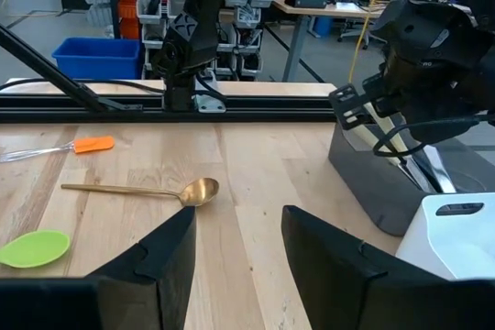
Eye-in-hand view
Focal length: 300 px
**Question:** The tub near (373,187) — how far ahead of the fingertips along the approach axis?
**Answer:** That'd be 24.4 cm.

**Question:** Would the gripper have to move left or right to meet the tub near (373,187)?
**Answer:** Should be right.

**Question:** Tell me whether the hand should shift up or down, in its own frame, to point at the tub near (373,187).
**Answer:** Move the gripper down.

